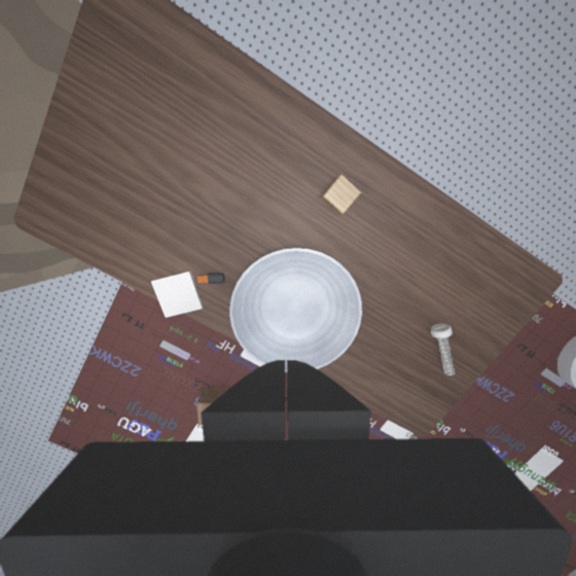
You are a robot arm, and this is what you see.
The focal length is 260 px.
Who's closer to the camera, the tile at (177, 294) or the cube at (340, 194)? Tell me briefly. The nearer one is the cube.
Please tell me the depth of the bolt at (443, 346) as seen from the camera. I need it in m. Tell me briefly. Approximately 0.331m.
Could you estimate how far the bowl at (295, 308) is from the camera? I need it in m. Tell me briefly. About 0.328m.
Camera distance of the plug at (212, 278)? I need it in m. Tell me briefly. Estimated at 0.309m.
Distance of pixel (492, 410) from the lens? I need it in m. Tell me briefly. Around 0.377m.
